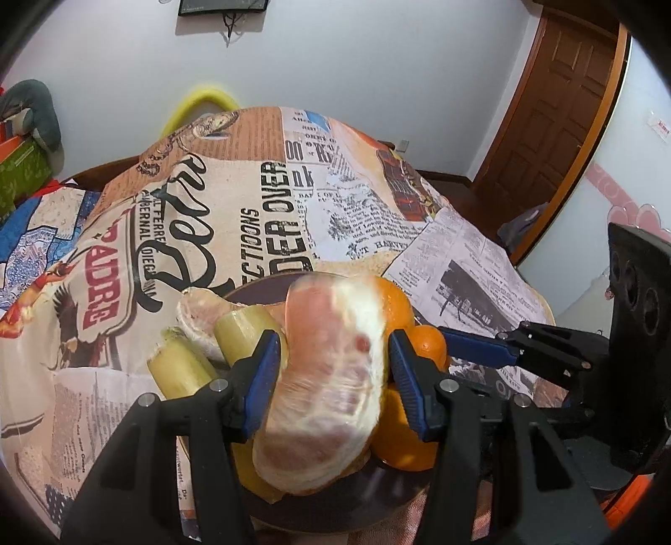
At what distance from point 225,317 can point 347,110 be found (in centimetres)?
149.4

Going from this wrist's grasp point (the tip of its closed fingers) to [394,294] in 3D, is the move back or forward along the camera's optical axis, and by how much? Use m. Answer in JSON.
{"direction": "forward", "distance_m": 0.034}

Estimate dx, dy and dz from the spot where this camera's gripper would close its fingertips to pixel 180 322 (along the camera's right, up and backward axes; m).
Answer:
(-0.098, 0.002, -0.007)

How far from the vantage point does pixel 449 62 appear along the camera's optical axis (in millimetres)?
1145

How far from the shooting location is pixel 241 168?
0.35 m

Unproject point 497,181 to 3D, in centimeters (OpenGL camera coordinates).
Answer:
(134.4, 74.1, -176.7)

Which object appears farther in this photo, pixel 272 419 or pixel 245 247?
pixel 245 247

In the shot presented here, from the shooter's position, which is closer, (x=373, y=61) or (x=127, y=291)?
(x=127, y=291)

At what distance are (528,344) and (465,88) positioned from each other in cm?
198.6

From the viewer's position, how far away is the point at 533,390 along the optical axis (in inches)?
7.57

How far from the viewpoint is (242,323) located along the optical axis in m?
0.13

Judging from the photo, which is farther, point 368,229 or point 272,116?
point 272,116

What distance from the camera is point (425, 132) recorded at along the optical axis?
157.1 centimetres

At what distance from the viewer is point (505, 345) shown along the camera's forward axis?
0.12 metres

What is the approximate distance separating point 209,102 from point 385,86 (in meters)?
0.98

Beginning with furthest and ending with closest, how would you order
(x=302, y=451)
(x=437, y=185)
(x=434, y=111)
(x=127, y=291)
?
1. (x=437, y=185)
2. (x=434, y=111)
3. (x=127, y=291)
4. (x=302, y=451)

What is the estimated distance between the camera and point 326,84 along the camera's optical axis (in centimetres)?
111.6

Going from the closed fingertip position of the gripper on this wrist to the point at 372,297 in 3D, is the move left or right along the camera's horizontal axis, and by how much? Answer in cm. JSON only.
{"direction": "right", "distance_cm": 2.1}

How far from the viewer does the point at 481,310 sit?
0.817 ft

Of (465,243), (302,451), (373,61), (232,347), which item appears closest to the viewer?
(302,451)

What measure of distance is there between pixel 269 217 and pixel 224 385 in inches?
9.99

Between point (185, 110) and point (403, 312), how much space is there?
1.33 metres

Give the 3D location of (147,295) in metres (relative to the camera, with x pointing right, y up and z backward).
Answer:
(-0.154, -0.020, -0.168)

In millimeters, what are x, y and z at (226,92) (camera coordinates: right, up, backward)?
(-535, 868, -951)

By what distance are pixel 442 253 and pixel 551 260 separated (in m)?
1.18

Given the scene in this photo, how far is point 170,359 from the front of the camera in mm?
109

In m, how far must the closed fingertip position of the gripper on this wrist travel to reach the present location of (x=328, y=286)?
0.03
